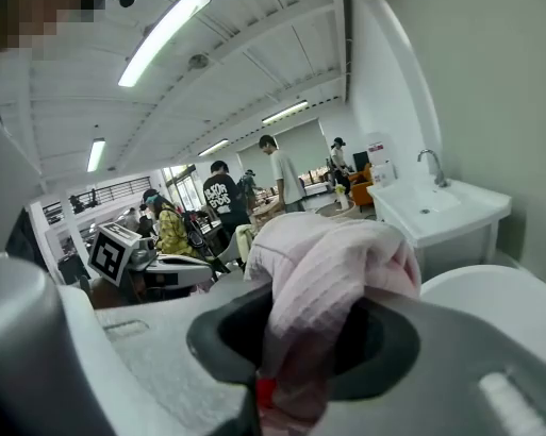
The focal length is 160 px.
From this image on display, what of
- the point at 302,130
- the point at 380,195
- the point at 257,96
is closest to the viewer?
the point at 380,195

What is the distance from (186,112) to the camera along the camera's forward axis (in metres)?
2.78

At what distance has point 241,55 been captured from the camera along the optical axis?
1.69 meters

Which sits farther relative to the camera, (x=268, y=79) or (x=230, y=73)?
(x=268, y=79)

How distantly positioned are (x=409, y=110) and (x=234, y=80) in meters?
2.79

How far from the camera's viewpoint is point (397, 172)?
1748 millimetres

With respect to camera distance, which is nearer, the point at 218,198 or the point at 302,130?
the point at 218,198

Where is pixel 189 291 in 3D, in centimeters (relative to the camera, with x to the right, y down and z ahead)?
(-13.8, 12.1, 24.9)

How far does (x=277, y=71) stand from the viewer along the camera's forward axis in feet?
7.63

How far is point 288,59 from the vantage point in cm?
199.6

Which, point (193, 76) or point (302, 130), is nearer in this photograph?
point (193, 76)

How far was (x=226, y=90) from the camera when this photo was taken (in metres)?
2.54

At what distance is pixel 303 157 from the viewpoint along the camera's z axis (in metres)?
5.59

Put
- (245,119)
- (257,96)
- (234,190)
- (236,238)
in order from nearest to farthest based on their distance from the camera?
(236,238)
(234,190)
(257,96)
(245,119)

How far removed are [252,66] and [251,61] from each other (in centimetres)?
16.1

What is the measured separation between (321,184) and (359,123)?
2650mm

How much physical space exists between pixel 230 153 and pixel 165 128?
10.981ft

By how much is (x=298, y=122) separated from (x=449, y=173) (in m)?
5.27

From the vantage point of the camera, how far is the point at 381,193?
45.36 inches

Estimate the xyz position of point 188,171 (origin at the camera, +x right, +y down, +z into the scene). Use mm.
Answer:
(-3135, -1631, 5608)

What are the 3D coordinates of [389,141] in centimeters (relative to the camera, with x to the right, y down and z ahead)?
(157.6, -104.0, 171.1)

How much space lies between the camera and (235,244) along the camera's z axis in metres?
1.71

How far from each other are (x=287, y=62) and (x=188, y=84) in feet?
5.59
